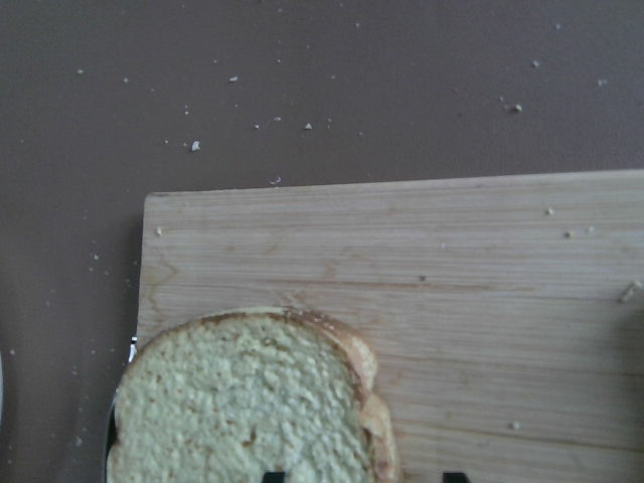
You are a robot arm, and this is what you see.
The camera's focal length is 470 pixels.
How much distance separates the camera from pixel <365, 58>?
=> 20.3 centimetres.
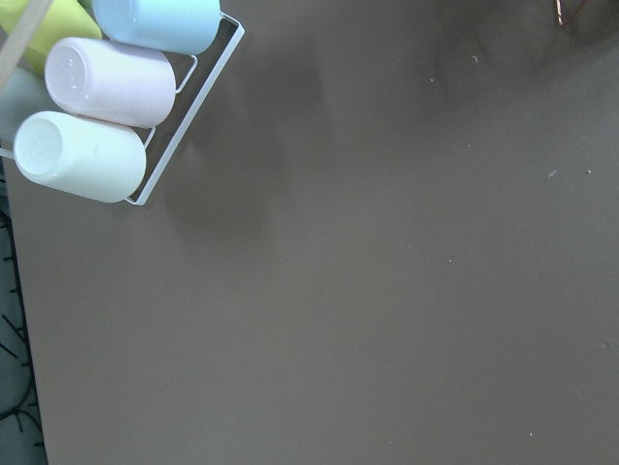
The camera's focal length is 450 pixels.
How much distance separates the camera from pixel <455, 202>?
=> 44.8 centimetres.
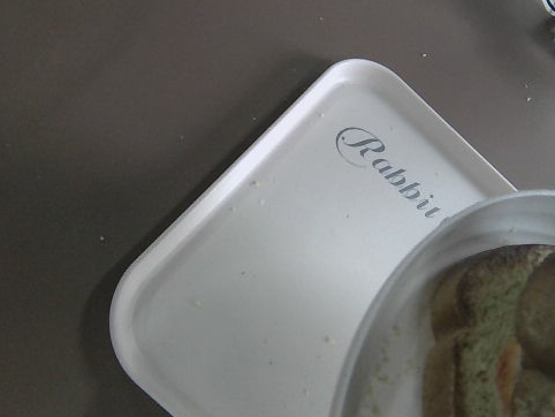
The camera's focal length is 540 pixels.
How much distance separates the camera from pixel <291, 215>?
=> 27.5 centimetres.
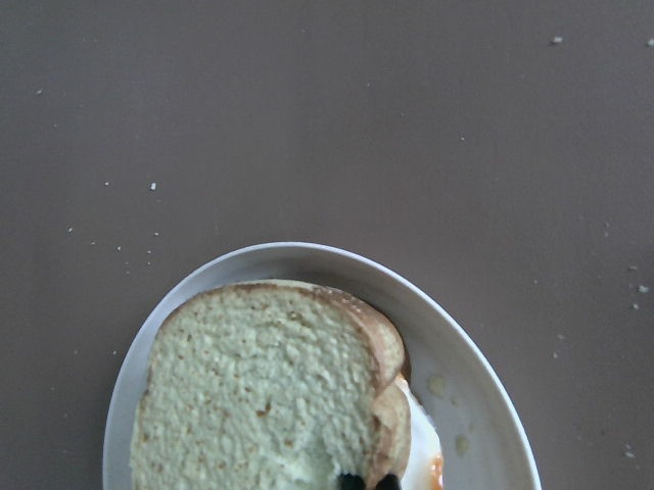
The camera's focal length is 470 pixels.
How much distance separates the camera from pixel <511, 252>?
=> 19.8 centimetres.
